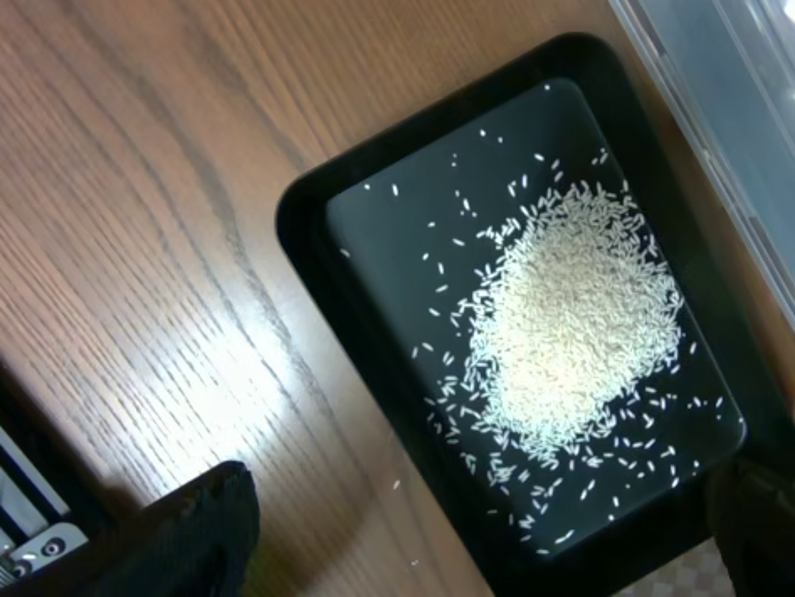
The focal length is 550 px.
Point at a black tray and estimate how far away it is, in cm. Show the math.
Location: (555, 103)
Edge pixels: (426, 109), (669, 556)
Apparent size = sqrt((669 - 426)^2 + (556 - 109)^2) = 509 px
True size ≈ 29.1 cm
Distance = focal length * true size / apparent size = 550 * 29.1 / 509 = 31.4 cm
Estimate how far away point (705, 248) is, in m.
0.294
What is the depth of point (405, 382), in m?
0.307
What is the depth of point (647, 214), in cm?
30.9
